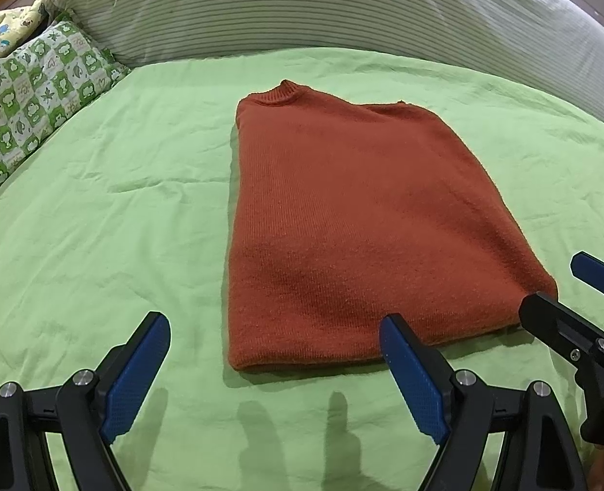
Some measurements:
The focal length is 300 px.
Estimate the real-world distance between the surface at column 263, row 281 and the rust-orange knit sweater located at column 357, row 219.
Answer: 78 mm
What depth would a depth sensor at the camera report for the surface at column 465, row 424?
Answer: 57 mm
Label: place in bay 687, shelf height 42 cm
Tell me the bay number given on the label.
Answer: The label gives bay 687.
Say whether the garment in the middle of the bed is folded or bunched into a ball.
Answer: Folded
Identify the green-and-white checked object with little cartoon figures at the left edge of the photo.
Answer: It looks like a pillow or cushion.
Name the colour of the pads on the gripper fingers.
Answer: Dark blue
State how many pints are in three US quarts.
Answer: There are six US pints in three US quarts.
